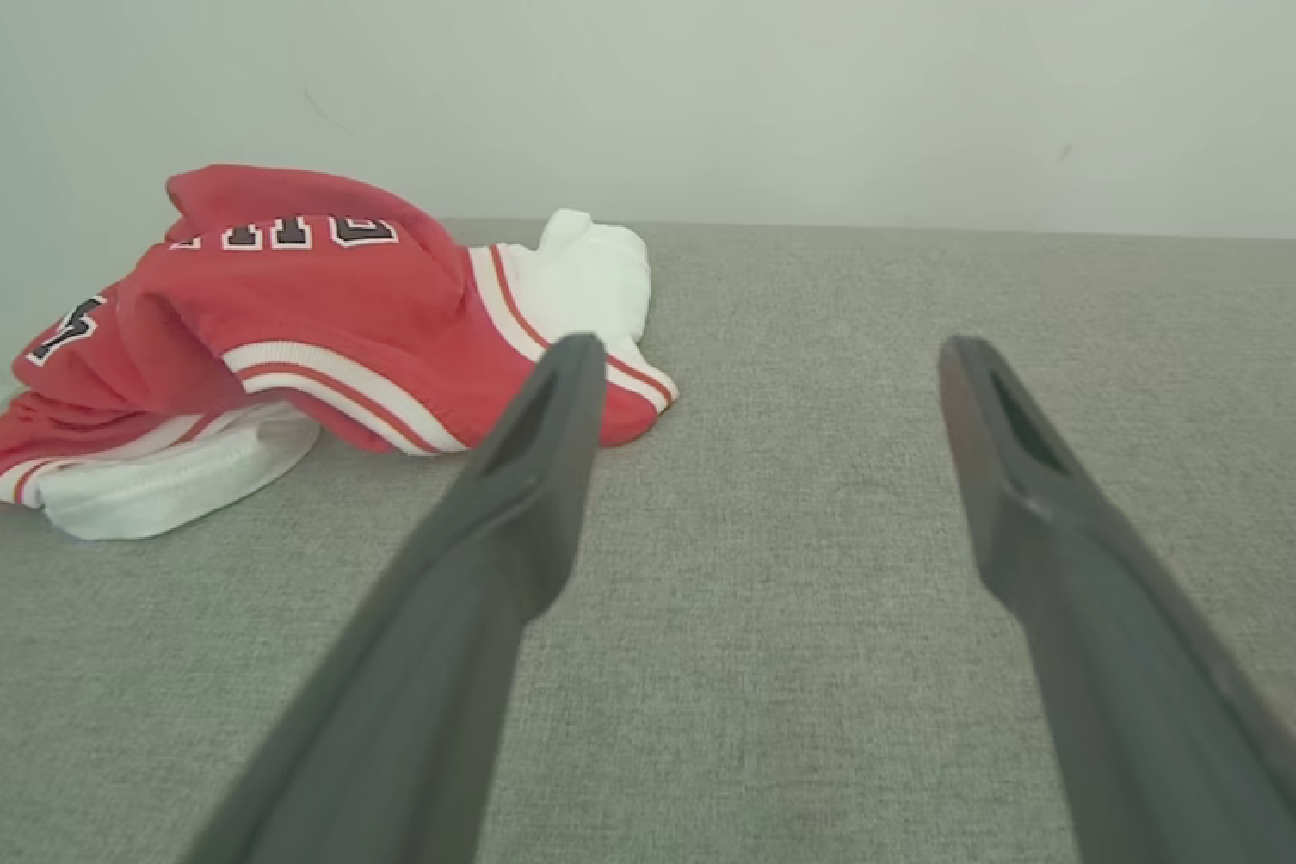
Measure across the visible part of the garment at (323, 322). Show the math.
True span ≈ 24.2 cm
Edge pixels: (23, 382), (646, 259)
Span in pixels = √((646 − 23)² + (382 − 259)²) = 635 px
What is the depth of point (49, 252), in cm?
70.0
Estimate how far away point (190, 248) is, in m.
0.281
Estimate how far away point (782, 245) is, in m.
0.457
